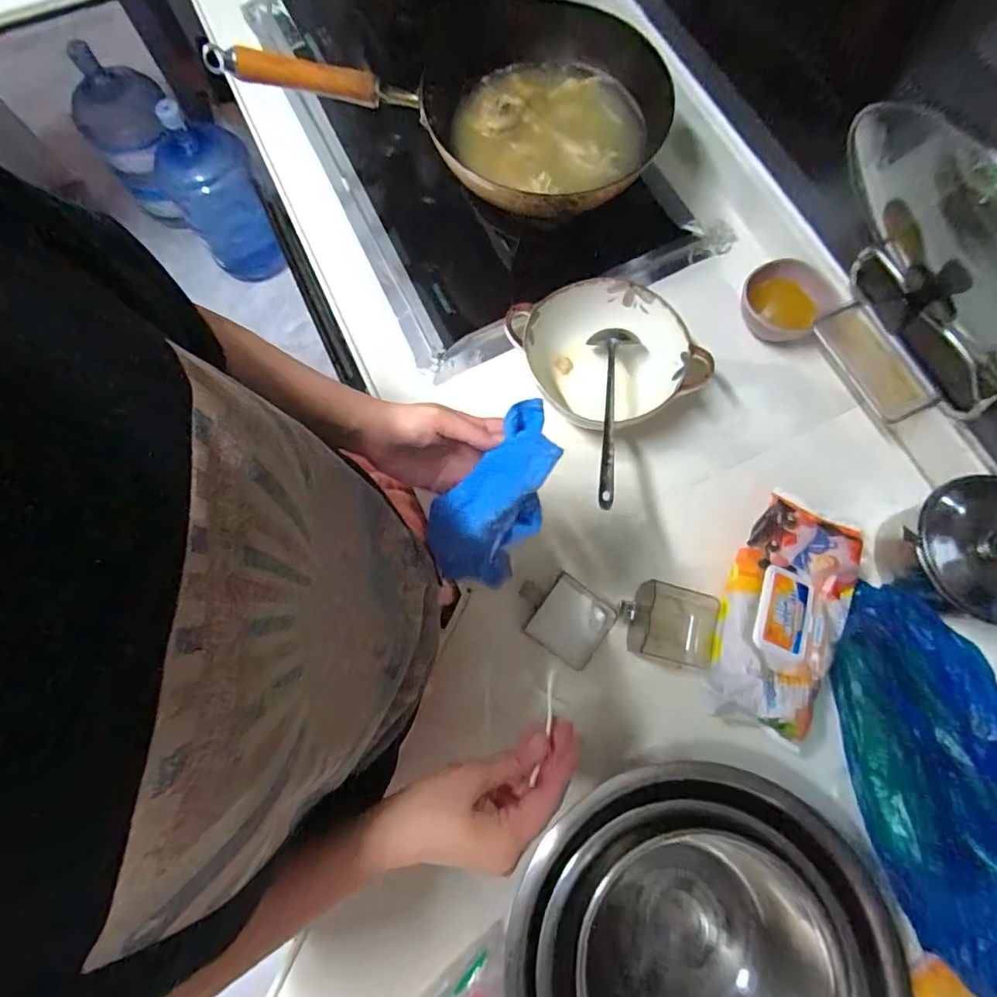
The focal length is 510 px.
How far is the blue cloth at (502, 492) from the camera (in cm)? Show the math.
Edge pixels: (553, 442), (441, 575)
Physical size ≈ 15.6 cm
Size in pixels = sqrt((553 - 441)^2 + (575 - 442)^2) = 174 px
Distance = focal length * physical size / size in pixels = 510 * 15.6 / 174 = 45.7 cm
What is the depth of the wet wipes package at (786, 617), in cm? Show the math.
Edge pixels: (817, 515), (749, 723)
Physical size ≈ 24.4 cm
Size in pixels = sqrt((817 - 749)^2 + (723 - 515)^2) = 219 px
Distance = focal length * physical size / size in pixels = 510 * 24.4 / 219 = 56.8 cm
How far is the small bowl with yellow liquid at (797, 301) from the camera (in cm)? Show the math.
Edge pixels: (752, 333), (817, 270)
Physical size ≈ 12.1 cm
Size in pixels = sqrt((817 - 752)^2 + (333 - 270)^2) = 91 px
Distance = focal length * physical size / size in pixels = 510 * 12.1 / 91 = 67.8 cm
